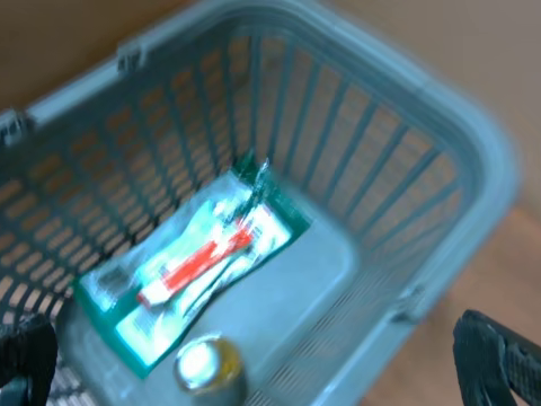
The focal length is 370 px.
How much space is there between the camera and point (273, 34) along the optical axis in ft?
1.157

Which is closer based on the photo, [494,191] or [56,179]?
[494,191]

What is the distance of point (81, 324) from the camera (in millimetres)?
419

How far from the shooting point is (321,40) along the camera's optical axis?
12.91 inches

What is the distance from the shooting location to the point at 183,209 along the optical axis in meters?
0.479

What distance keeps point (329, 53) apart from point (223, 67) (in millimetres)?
107

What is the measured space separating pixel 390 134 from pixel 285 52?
131 mm

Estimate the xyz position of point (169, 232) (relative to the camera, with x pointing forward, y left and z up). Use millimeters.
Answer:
(460, 127, -38)

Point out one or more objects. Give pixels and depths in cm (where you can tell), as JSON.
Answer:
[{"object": "clear-and-green packet", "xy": [194, 271]}, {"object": "small round-topped container", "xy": [203, 367], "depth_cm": 27.9}, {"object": "grey basket", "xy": [488, 147], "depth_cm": 26.1}]

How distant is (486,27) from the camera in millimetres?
450

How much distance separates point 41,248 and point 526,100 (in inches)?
23.14

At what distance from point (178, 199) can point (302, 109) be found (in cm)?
19.4

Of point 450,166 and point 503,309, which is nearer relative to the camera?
point 450,166

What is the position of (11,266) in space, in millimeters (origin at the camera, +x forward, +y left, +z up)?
(324, 234, -58)

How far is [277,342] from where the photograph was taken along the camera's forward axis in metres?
0.436

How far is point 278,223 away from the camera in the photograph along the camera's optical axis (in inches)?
19.47

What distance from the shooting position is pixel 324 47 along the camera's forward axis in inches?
13.09
